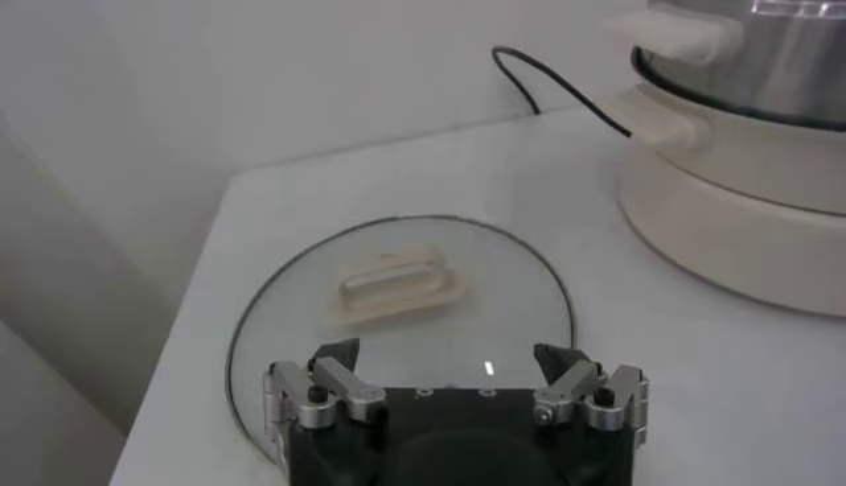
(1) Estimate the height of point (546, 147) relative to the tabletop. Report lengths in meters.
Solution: about 0.000 meters
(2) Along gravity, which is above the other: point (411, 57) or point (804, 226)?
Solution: point (411, 57)
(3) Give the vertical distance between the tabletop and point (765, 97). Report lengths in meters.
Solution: about 0.152 meters
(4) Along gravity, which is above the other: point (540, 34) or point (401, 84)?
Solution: point (540, 34)
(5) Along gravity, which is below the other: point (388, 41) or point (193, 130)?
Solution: point (193, 130)
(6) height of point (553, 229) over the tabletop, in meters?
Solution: about 0.000 meters
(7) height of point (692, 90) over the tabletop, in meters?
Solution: about 0.146 meters
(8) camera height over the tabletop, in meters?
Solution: about 0.275 meters
